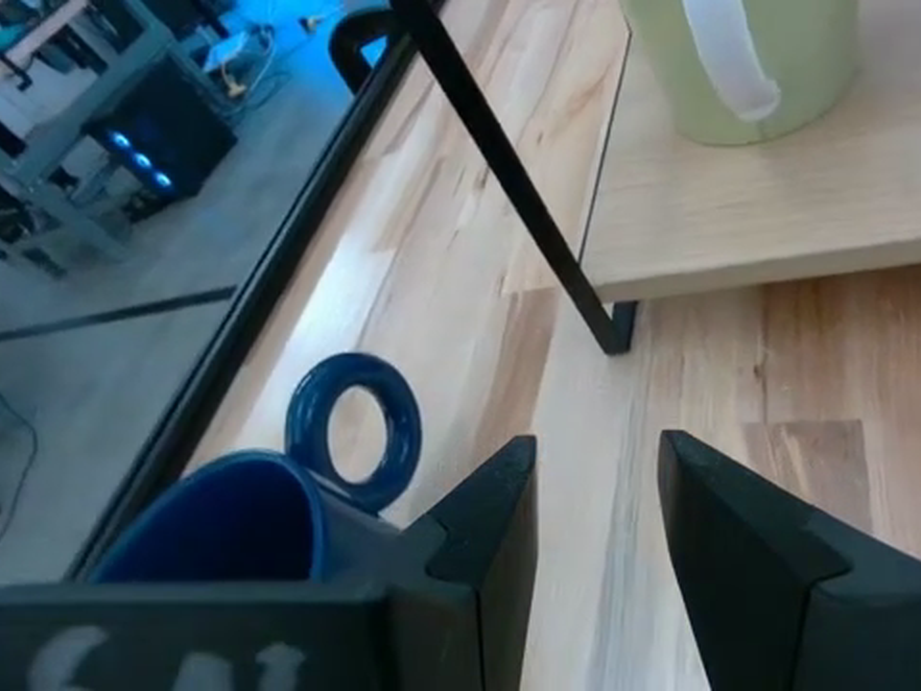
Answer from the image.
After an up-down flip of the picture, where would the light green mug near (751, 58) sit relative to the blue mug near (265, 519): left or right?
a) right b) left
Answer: a
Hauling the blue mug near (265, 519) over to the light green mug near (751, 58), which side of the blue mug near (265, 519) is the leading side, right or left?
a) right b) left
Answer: a
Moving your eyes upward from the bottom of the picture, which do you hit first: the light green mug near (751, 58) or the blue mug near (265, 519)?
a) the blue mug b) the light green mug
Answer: a
